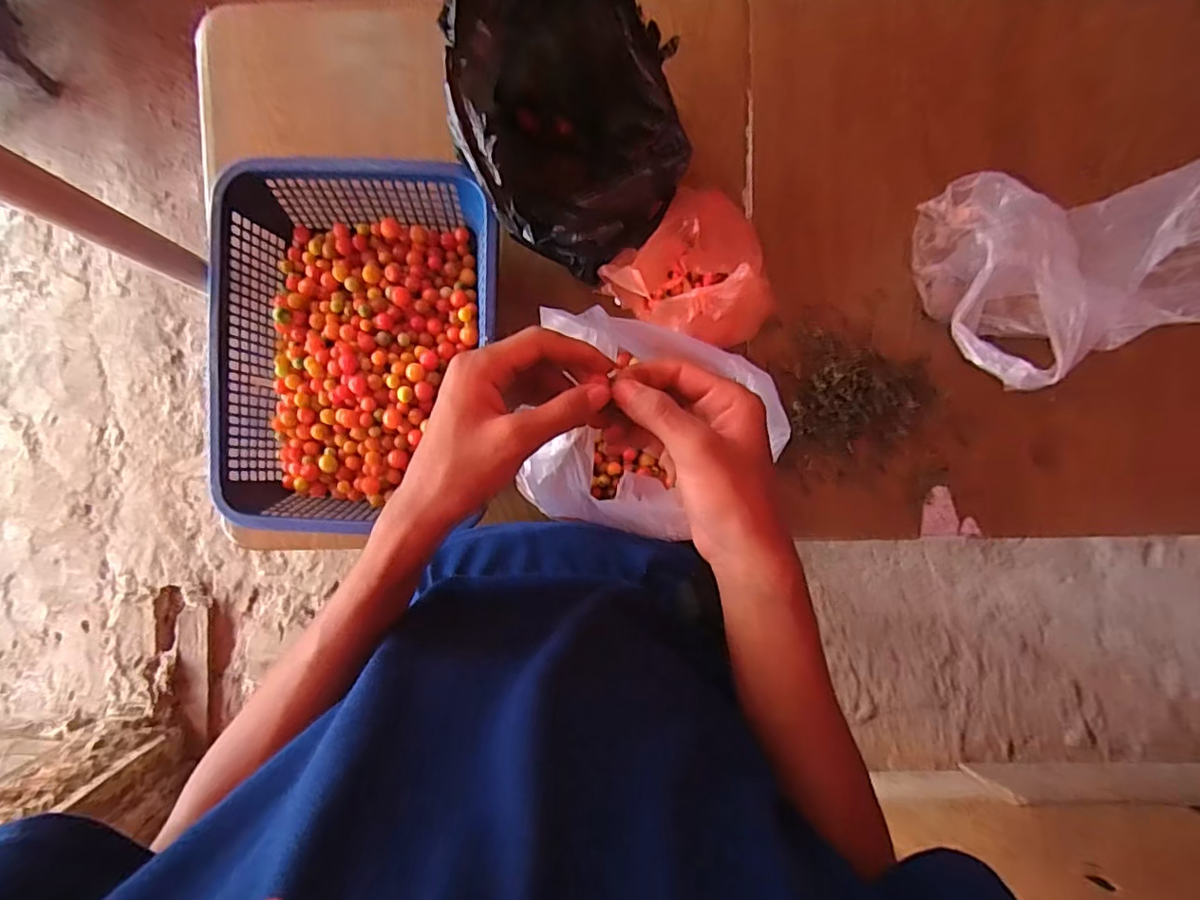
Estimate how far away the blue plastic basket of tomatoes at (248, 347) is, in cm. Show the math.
Endpoints: (360, 159), (360, 540)
Physical size: about 39.6 cm
Size in pixels = 540 - 159 = 381 px
Focal length: about 570 px
Distance = focal length * physical size / size in pixels = 570 * 39.6 / 381 = 59.2 cm
